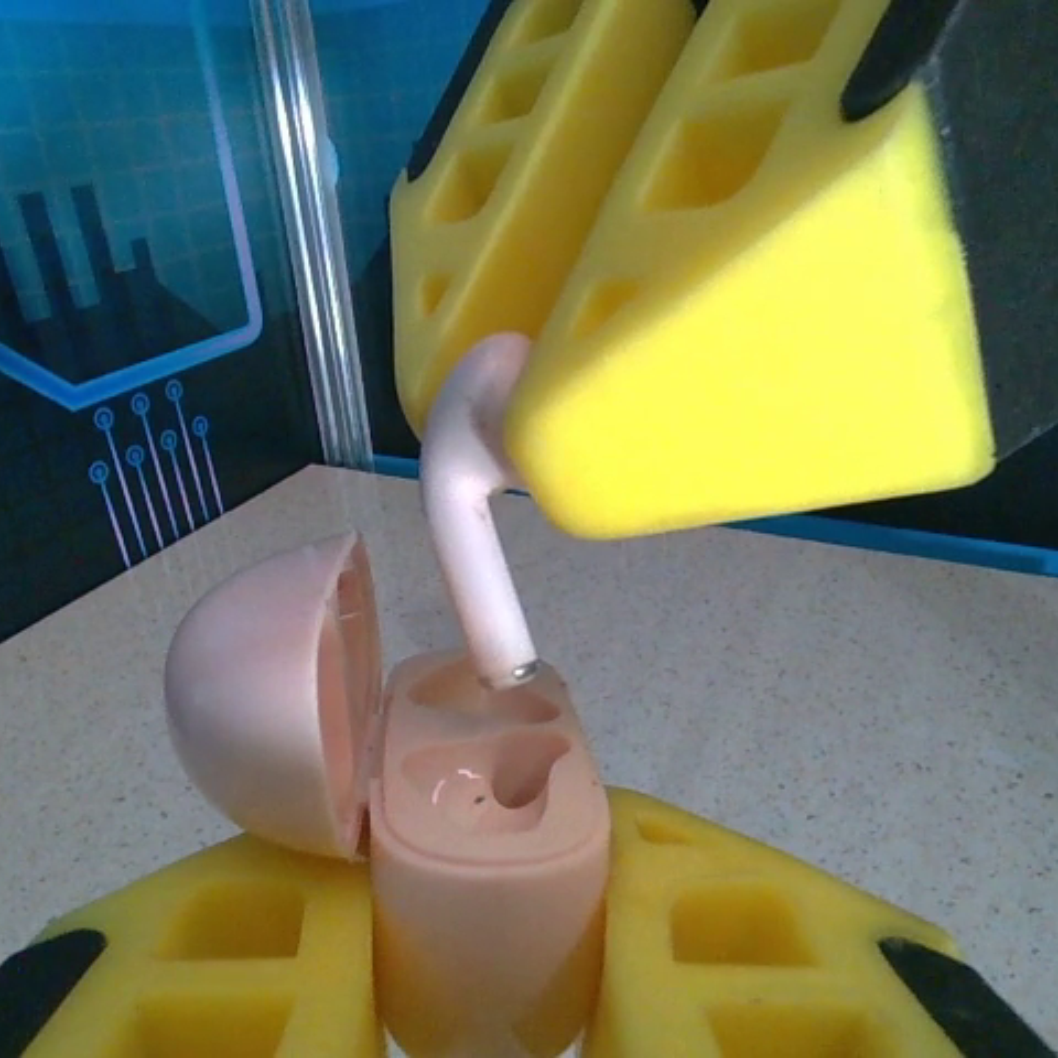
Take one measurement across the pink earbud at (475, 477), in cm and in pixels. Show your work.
Physical span ≈ 2.9 cm
Opposite edges: (472, 350), (481, 678)
Span in the image = √((481 - 472)² + (678 - 350)²) = 328 px
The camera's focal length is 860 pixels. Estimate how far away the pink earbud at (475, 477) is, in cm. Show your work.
Distance = focal length · physical span / span in the image = 860 · 2.9 / 328 = 7.6 cm
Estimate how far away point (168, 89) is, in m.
0.686
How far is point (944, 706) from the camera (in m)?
0.475
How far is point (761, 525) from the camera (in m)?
0.719
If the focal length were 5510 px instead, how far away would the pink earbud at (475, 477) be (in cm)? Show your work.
Distance = focal length · physical span / span in the image = 5510 · 2.9 / 328 = 48.7 cm
